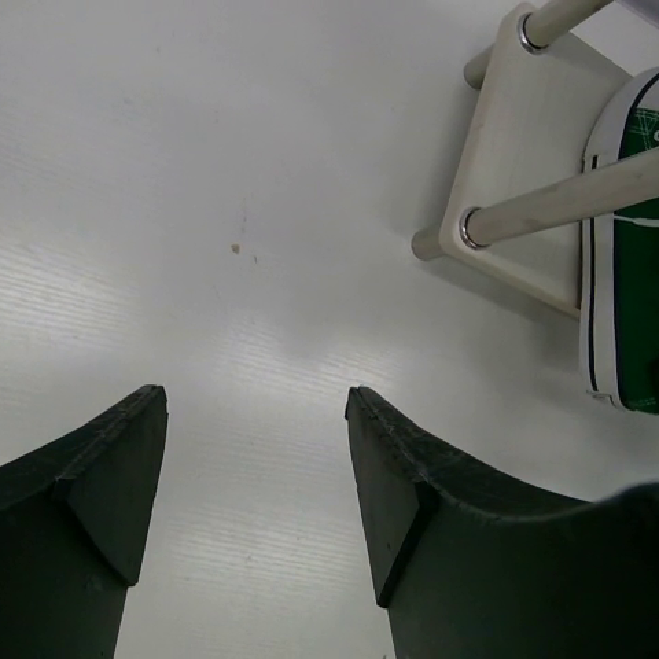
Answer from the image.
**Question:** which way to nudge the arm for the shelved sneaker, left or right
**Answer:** Right, I think.

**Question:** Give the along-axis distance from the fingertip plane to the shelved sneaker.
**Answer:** Roughly 18.9cm ahead of the tips.

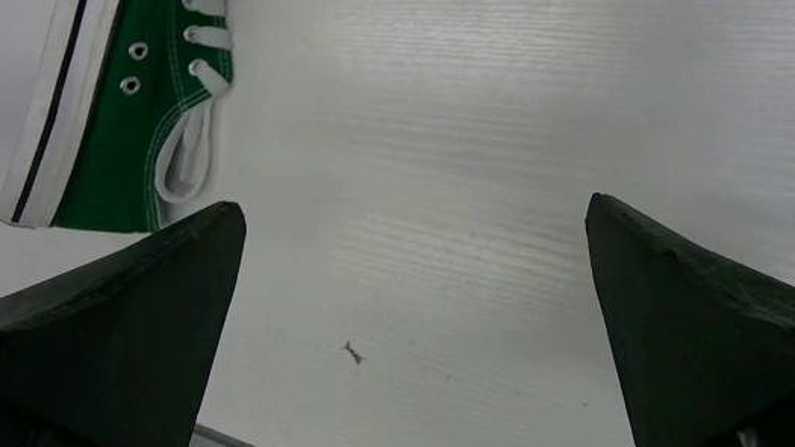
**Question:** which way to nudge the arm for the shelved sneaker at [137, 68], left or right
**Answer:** Left, I think.

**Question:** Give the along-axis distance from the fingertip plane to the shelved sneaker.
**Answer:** Roughly 12.5cm ahead of the tips.

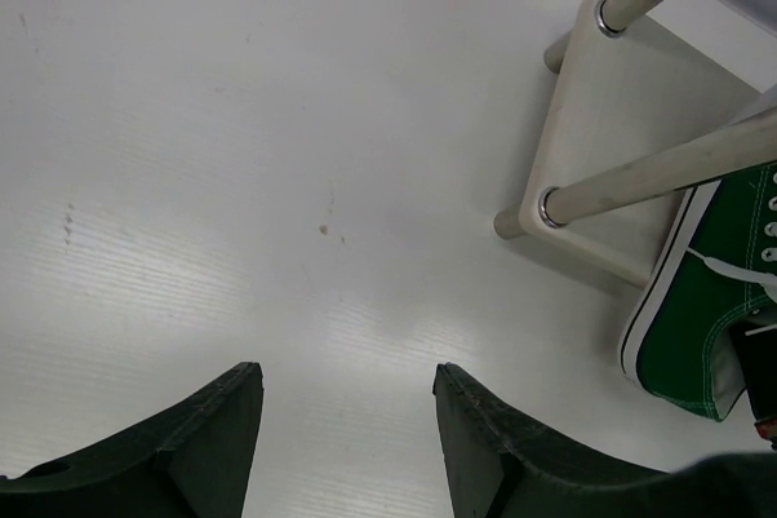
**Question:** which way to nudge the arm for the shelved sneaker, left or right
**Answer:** Right, I think.

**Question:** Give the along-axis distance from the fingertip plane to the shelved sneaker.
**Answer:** Roughly 16.9cm ahead of the tips.

